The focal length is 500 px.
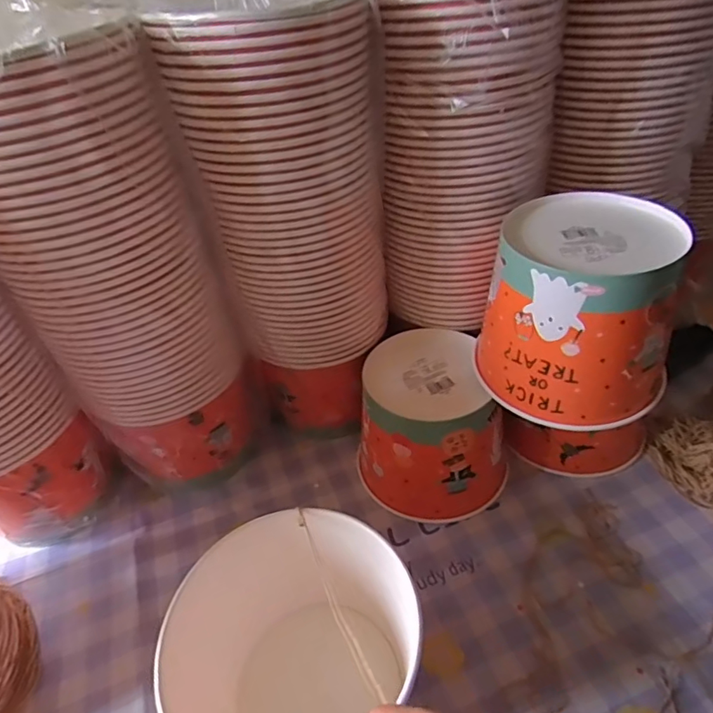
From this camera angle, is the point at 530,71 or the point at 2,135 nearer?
the point at 2,135

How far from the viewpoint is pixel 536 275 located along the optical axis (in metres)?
0.355

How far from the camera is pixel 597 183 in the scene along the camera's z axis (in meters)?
0.478

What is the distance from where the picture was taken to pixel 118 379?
1.404 ft

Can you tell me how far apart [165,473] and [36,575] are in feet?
0.529

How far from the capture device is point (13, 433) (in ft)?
1.412

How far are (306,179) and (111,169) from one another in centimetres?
13.3

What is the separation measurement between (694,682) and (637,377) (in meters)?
0.239

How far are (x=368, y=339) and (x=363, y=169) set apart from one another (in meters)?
0.169

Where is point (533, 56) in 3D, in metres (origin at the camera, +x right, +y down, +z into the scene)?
(0.128, -0.217, 0.360)

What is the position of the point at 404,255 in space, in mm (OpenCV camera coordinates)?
(47, -99, 486)

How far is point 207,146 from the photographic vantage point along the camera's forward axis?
36.2 cm

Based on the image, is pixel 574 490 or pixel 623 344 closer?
pixel 623 344

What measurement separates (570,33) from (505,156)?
0.389ft

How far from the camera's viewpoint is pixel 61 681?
1.413ft

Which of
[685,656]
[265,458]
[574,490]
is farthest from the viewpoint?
[265,458]

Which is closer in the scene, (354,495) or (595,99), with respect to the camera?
(595,99)

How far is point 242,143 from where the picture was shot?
0.355m

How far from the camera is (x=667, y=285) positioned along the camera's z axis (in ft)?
1.115

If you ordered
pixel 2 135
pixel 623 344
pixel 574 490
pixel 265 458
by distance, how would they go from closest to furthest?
pixel 2 135 → pixel 623 344 → pixel 574 490 → pixel 265 458

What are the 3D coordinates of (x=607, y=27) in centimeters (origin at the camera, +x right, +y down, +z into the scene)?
(20.2, -26.5, 40.1)

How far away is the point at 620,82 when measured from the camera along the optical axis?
1.377 ft

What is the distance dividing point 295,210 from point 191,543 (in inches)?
13.99
